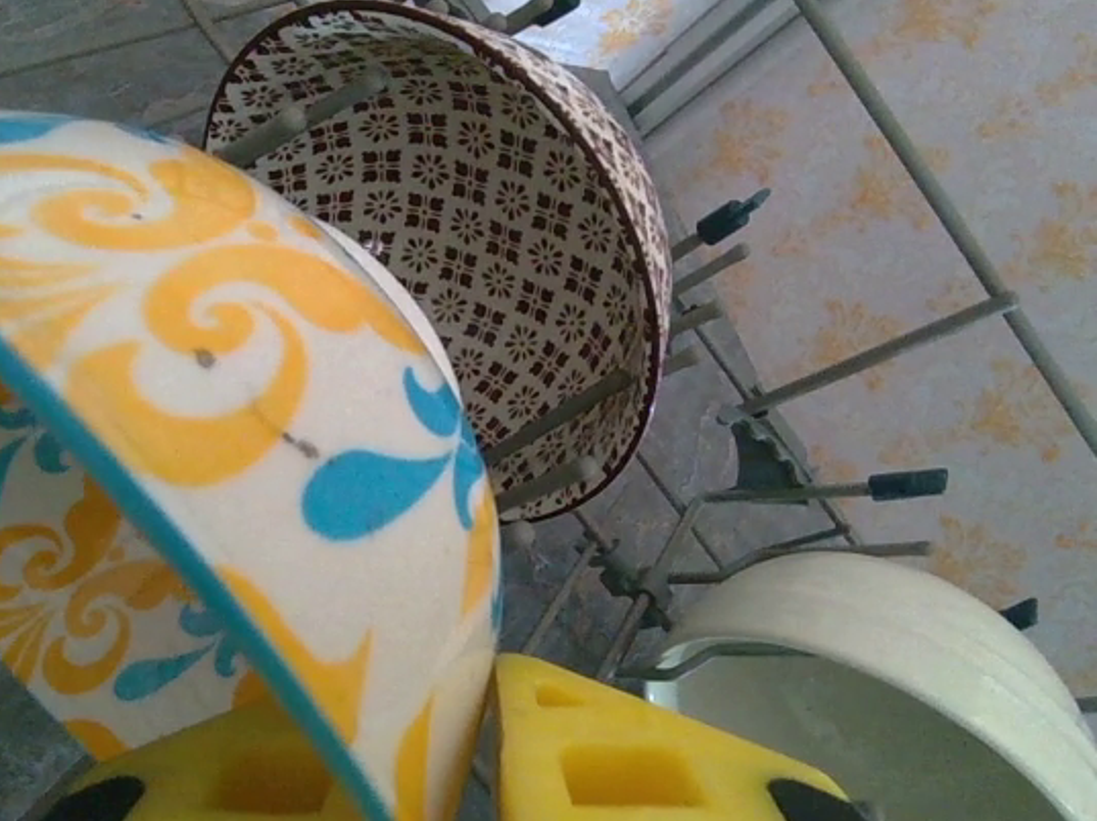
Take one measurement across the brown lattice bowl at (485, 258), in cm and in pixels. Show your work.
True size: about 10.0 cm
Edges: (309, 5), (646, 423)
Size in pixels = sqrt((646 - 309)^2 + (423 - 5)^2) = 537 px
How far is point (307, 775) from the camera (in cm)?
7.0
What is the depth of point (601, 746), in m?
0.070
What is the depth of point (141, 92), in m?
0.272
